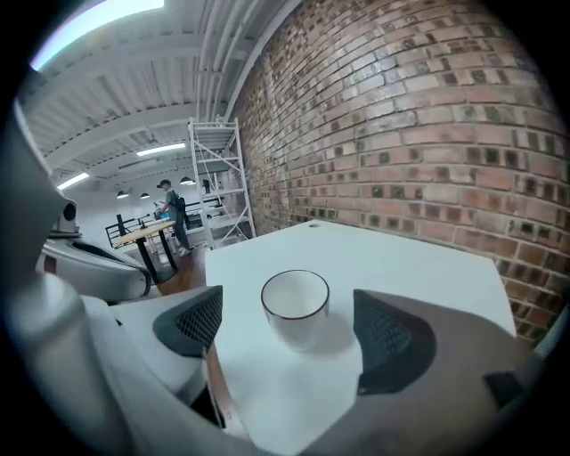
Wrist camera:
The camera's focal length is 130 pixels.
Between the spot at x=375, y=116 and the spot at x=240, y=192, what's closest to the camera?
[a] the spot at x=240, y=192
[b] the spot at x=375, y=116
[b] the spot at x=375, y=116

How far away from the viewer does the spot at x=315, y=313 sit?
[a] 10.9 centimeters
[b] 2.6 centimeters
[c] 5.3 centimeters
[a] 10.9 centimeters

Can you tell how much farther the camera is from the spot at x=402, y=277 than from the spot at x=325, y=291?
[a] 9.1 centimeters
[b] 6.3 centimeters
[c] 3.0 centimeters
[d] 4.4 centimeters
[a] 9.1 centimeters

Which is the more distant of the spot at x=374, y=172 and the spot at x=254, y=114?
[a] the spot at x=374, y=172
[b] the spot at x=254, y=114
[b] the spot at x=254, y=114

